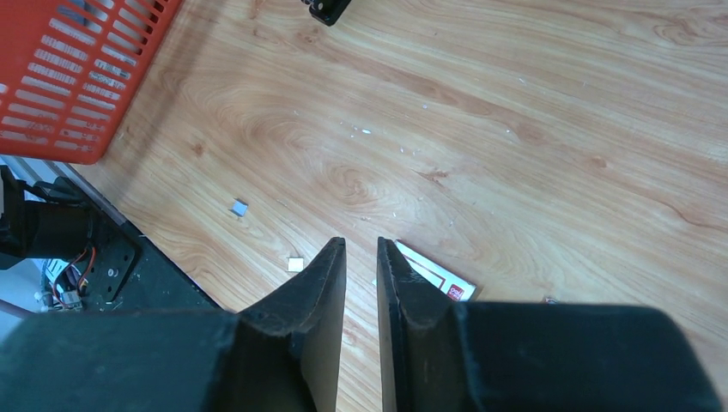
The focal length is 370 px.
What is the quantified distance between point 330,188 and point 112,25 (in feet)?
1.02

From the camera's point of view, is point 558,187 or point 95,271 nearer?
point 558,187

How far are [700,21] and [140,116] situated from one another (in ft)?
1.76

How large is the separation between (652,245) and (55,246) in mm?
543

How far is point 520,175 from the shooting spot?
265mm

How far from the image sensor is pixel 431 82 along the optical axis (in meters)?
0.30

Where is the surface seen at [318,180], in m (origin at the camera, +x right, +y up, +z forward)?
(-0.037, 0.021, 0.333)

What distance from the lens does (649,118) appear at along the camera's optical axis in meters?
0.24

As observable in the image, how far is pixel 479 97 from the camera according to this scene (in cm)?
28.6

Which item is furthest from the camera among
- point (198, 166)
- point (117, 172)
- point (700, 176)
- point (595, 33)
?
point (117, 172)

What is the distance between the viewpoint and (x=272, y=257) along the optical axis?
1.112 ft

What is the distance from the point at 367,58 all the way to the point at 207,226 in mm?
229

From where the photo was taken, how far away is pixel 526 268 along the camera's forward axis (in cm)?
25.4

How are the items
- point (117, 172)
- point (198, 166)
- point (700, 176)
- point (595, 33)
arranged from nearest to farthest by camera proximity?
point (700, 176)
point (595, 33)
point (198, 166)
point (117, 172)

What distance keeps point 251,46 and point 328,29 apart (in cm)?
9.4

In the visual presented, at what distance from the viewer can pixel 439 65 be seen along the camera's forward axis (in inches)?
11.96

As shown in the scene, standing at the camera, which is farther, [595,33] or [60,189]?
[60,189]

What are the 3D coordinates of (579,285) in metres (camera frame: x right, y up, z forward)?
(0.144, -0.053, 0.239)

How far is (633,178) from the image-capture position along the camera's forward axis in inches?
9.34

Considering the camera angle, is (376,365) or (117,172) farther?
(117,172)

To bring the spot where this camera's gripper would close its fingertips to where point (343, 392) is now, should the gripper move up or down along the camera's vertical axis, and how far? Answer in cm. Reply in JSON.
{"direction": "down", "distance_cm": 13.1}

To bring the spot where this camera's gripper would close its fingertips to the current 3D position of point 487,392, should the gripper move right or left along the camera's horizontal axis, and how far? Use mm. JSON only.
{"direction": "right", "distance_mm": 16}

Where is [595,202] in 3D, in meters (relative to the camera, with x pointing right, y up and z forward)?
(0.157, 0.001, 0.244)

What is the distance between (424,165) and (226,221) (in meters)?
0.20

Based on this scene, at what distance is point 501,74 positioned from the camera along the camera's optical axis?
0.926ft

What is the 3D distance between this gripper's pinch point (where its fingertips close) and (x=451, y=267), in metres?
0.15

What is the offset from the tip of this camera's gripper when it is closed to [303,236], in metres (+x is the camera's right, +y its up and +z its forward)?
(-0.045, -0.011, 0.180)
